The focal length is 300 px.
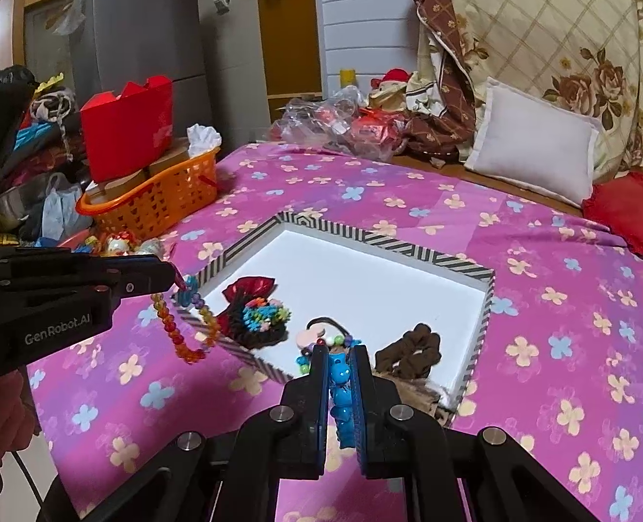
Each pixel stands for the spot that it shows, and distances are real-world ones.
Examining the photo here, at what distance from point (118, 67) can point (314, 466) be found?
1391 millimetres

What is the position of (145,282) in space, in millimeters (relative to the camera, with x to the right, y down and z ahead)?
(-100, 11, 149)

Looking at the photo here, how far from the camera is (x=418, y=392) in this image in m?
0.20

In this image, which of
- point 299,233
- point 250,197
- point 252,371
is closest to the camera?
point 252,371

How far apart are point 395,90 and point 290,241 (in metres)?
0.78

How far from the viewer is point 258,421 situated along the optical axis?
67mm

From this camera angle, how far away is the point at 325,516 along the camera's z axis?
0.17 metres

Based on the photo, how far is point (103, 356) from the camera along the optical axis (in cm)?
30.0

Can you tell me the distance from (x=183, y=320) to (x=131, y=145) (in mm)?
357

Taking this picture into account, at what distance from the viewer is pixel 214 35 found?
1.26 m

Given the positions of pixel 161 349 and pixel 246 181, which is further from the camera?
pixel 246 181

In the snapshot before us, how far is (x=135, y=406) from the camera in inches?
9.74

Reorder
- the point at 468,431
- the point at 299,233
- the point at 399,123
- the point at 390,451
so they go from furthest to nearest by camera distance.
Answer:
the point at 399,123
the point at 299,233
the point at 468,431
the point at 390,451

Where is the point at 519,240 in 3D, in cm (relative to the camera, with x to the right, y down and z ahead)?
(32.4, -3.8, 41.4)

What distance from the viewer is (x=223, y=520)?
36 mm

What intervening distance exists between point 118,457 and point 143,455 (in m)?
0.04

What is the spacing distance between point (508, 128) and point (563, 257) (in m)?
0.54

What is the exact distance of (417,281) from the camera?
0.36 metres

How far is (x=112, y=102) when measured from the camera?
1.196 feet

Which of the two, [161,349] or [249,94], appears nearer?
[161,349]

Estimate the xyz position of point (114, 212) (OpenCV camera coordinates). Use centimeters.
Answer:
(-36.8, -9.2, 43.5)

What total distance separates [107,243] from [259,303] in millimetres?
338

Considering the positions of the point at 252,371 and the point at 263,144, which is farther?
the point at 263,144
